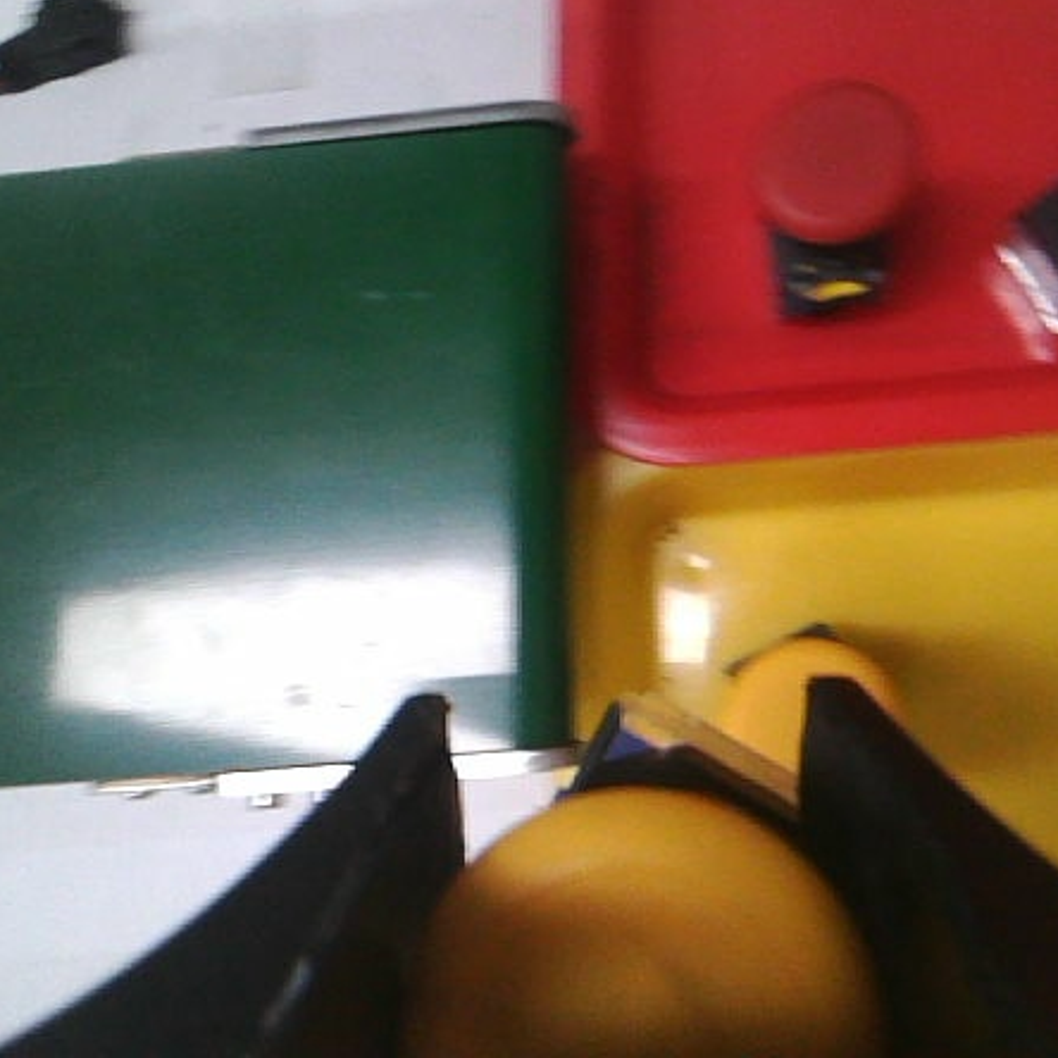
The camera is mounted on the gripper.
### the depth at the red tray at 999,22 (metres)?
0.340 metres

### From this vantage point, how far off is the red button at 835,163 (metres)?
0.260 metres

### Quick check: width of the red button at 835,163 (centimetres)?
3.5 centimetres

